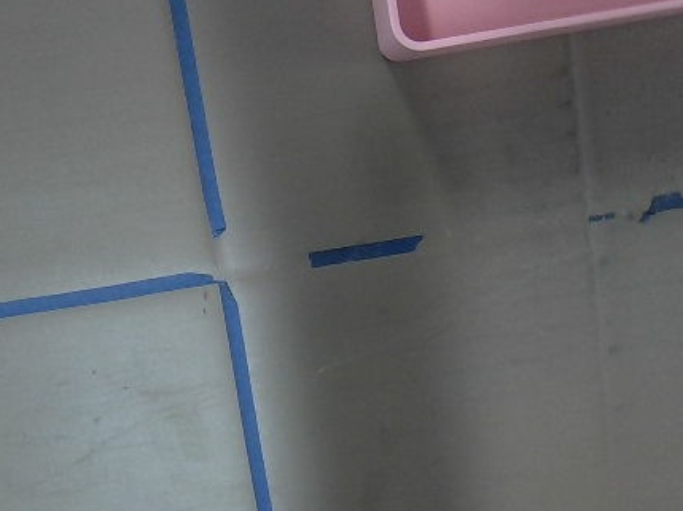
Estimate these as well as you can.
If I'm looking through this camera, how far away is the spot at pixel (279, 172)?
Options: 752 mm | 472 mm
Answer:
472 mm
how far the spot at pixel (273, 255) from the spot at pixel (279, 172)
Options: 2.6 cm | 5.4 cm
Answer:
5.4 cm
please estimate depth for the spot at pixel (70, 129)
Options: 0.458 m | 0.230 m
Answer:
0.458 m
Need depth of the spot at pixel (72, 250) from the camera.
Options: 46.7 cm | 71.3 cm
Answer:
46.7 cm
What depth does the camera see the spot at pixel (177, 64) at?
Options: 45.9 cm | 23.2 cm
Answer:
45.9 cm
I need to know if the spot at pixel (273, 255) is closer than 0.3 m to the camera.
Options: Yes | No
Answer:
No
